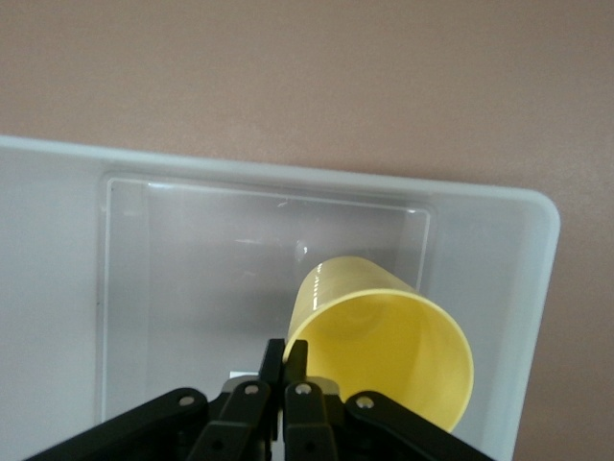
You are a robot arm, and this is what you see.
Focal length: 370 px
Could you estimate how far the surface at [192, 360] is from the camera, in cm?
~25.6 centimeters
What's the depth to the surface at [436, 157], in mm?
~241 millimeters
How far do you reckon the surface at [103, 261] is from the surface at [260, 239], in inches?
~4.1 inches
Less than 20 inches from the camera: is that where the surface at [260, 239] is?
yep
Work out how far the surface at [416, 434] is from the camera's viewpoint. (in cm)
~9.6 centimeters
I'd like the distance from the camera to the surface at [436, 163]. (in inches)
~9.5 inches
